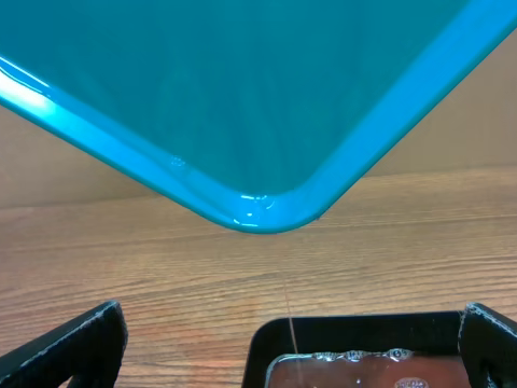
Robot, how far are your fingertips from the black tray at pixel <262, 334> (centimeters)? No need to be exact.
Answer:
19 centimeters.
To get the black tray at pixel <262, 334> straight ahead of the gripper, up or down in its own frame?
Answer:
Down.
